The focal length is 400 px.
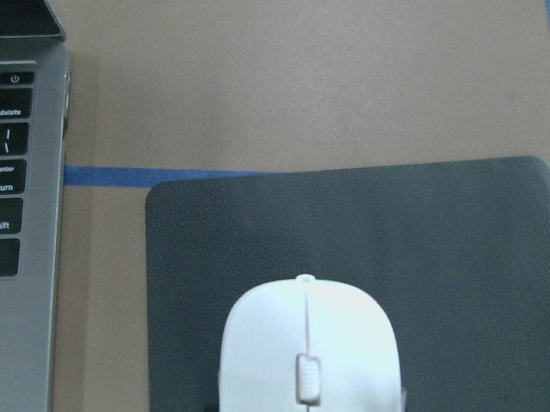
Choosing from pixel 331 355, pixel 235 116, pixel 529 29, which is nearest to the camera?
pixel 331 355

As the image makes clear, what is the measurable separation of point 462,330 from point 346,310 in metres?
0.079

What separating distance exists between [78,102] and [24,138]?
0.104ft

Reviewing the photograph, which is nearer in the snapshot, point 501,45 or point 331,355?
point 331,355

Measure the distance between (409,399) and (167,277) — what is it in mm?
121

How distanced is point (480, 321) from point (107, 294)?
172 mm

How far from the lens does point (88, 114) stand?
0.661ft

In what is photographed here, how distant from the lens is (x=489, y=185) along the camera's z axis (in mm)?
202

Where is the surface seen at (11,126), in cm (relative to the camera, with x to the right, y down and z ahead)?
(-12.5, -3.8, 18.8)

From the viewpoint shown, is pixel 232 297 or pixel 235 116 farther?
pixel 235 116

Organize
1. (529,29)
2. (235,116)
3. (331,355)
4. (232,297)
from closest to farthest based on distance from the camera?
(331,355) → (232,297) → (235,116) → (529,29)

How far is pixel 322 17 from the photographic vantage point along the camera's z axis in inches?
8.78

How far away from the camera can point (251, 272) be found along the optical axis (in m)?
0.185

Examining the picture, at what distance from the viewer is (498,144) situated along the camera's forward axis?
20.9cm

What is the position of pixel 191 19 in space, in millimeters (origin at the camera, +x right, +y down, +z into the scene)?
(-46, -103, 218)

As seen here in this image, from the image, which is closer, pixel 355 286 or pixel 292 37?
pixel 355 286

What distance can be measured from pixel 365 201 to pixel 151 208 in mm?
104

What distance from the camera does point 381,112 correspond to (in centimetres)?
21.0

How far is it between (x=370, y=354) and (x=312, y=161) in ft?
0.331

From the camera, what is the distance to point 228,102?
0.680ft

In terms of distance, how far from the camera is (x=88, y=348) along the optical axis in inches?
6.86

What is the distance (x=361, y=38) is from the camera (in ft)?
0.725

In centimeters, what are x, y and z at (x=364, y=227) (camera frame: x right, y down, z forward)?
(4.4, 0.9, 19.3)
